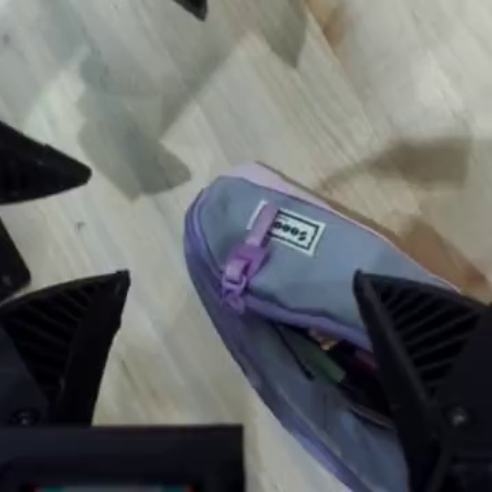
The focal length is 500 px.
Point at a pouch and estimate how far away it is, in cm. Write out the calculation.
Location: (299, 286)
Edges: (262, 398), (380, 235)
Size in pixels = √((380 - 262)² + (398 - 235)²) = 201 px
True size ≈ 10.7 cm
Depth = focal length · true size / size in pixels = 500 · 10.7 / 201 = 26.6 cm
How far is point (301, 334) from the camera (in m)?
0.28
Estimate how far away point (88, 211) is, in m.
0.38
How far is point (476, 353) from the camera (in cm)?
12.5
